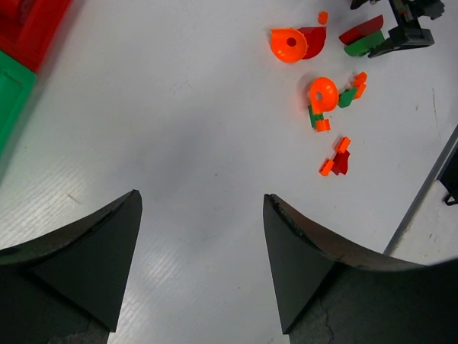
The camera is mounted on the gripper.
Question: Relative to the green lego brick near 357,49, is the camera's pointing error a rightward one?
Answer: no

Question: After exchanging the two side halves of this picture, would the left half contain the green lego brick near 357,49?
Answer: yes

